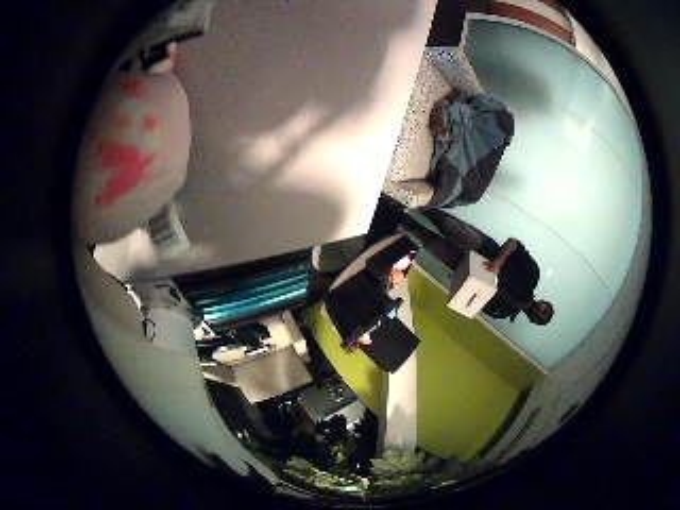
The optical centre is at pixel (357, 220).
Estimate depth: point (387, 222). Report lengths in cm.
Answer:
180.0
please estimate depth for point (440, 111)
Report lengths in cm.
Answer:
65.0
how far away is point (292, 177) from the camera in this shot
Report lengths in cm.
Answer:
14.9
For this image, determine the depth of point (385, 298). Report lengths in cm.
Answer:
79.2
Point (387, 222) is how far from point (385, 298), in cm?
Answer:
108.8
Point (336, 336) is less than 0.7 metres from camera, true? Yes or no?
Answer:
No.
